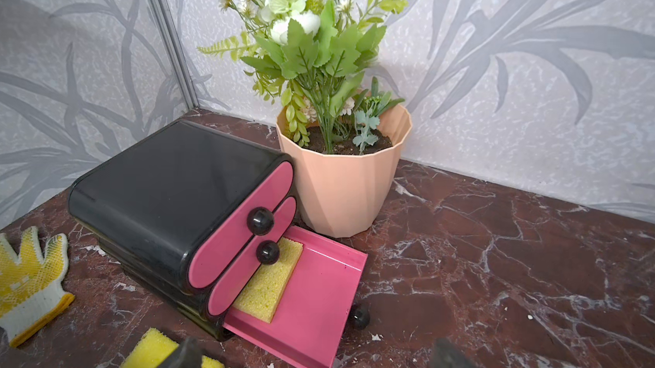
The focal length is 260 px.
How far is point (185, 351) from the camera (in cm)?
8.5
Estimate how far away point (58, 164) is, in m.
0.604
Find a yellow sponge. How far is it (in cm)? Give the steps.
Position in the image: (258, 299)
Edges: (251, 315), (286, 238)
Apparent size = sqrt((286 - 251)^2 + (315 - 238)^2) = 85 px
Actual size ≈ 11.8 cm
Distance = focal length * actual size / apparent size = 260 * 11.8 / 85 = 36.1 cm
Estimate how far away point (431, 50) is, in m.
0.502
